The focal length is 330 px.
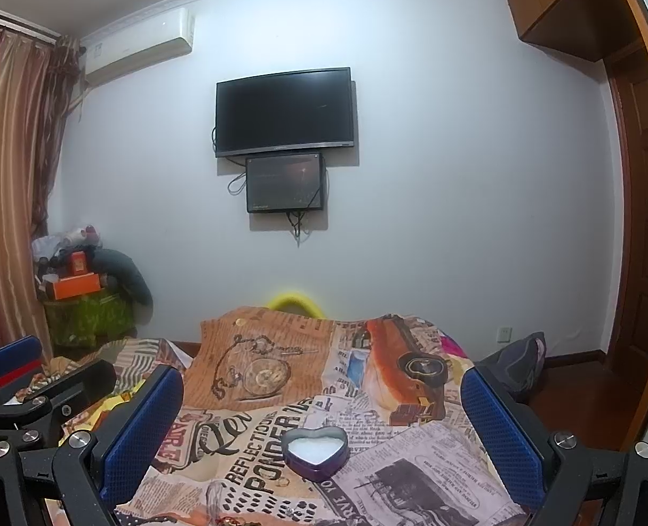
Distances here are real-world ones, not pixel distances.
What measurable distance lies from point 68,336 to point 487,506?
2004mm

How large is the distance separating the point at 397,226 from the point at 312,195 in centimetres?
45.5

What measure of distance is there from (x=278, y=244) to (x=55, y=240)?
4.703 ft

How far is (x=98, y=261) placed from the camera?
1491 mm

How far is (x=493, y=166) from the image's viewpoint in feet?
5.07

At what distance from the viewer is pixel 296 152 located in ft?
5.20

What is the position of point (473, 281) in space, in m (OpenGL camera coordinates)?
(0.809, -0.092, -1.652)

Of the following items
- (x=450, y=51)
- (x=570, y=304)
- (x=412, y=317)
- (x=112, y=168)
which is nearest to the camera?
(x=412, y=317)

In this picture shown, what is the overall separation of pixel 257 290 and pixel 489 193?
1356 millimetres

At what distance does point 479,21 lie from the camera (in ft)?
4.62

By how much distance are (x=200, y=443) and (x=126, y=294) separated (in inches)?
62.52

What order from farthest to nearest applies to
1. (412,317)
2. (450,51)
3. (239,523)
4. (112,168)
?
(112,168) → (450,51) → (412,317) → (239,523)

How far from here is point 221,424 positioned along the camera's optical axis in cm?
53.4

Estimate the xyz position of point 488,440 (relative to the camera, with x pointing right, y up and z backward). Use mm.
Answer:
(57, -61, -92)

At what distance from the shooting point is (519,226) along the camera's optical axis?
1.58 m

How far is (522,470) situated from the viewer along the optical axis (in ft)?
0.22

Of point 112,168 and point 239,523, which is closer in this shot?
point 239,523

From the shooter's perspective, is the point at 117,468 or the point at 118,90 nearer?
the point at 117,468

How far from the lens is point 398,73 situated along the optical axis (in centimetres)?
152.2

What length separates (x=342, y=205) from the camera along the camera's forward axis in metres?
1.66

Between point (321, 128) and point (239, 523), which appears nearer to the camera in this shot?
point (239, 523)

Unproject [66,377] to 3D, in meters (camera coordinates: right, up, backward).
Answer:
(-0.115, -0.050, -0.107)

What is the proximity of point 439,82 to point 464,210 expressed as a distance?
714 mm
